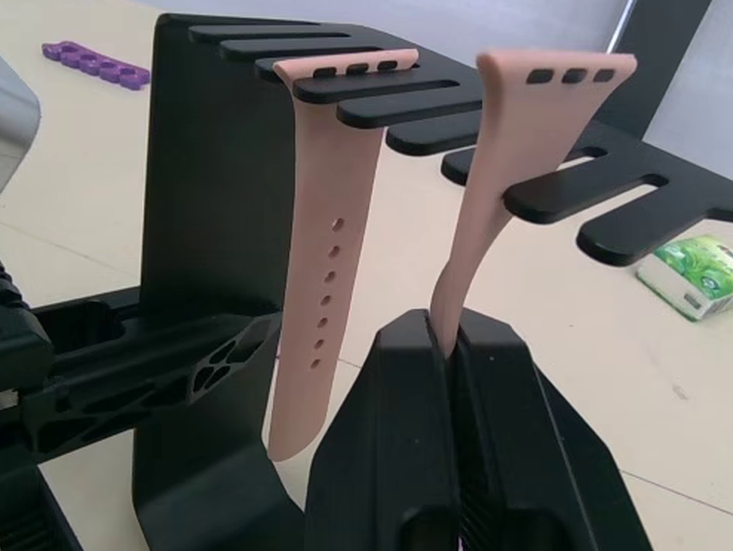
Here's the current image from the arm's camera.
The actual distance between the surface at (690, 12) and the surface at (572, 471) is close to 70.8 cm.
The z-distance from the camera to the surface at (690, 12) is 61.2 cm.
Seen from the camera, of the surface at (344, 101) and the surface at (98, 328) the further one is the surface at (98, 328).
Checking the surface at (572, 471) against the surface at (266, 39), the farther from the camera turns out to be the surface at (266, 39).
